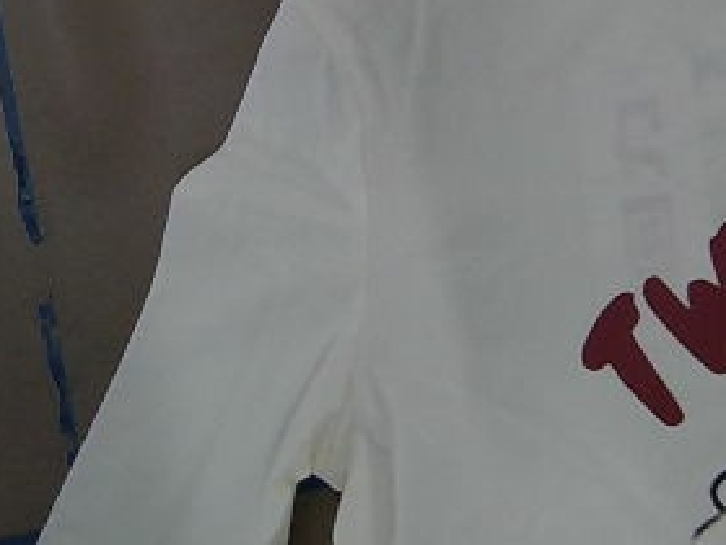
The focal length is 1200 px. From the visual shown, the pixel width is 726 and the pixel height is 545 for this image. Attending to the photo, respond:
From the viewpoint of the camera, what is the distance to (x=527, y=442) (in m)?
0.467

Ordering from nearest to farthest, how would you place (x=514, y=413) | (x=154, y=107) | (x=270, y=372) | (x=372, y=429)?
(x=514, y=413) → (x=372, y=429) → (x=270, y=372) → (x=154, y=107)

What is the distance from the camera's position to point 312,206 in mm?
525

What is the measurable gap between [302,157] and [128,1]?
134 mm

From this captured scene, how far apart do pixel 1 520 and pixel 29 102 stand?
21.7 cm

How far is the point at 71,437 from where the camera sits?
611mm

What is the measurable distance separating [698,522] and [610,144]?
14.1 cm

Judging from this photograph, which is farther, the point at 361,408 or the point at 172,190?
the point at 172,190

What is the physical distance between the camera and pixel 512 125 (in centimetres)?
47.1

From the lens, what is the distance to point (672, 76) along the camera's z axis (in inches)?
17.07

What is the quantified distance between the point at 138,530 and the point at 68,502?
0.158 ft

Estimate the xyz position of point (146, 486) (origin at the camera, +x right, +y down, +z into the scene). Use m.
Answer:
(-0.102, 0.101, 0.580)

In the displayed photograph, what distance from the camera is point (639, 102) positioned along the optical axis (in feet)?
1.446

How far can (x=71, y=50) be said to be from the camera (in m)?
0.608

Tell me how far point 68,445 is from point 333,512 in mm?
162

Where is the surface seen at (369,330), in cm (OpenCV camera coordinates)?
(0.3, 2.4, 50.9)

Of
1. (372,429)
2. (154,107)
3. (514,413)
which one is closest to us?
(514,413)

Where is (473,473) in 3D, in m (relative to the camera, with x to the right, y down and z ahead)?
(0.044, 0.079, 0.477)

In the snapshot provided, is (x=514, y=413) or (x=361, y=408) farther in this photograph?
(x=361, y=408)

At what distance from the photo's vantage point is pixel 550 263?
18.19 inches

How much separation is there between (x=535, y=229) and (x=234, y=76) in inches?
6.65

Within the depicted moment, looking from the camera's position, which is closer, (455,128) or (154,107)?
(455,128)

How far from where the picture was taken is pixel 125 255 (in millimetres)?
588
